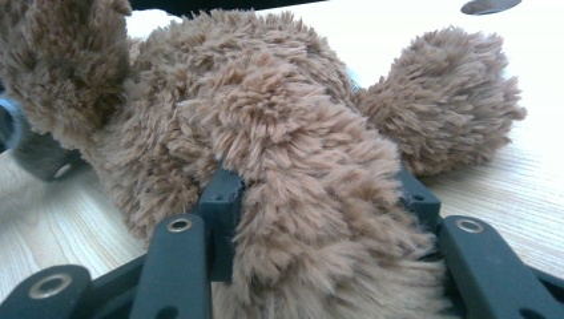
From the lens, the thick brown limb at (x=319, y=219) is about 6.9 centimeters away.
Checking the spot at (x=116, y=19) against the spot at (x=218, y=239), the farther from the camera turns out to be the spot at (x=116, y=19).
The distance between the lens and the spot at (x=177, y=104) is 9.8 centimeters.
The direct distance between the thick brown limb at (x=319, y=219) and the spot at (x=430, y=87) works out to 10.1 centimeters.
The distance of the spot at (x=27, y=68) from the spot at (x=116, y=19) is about 3.7 centimeters.
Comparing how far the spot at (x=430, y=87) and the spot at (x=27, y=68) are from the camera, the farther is the spot at (x=430, y=87).
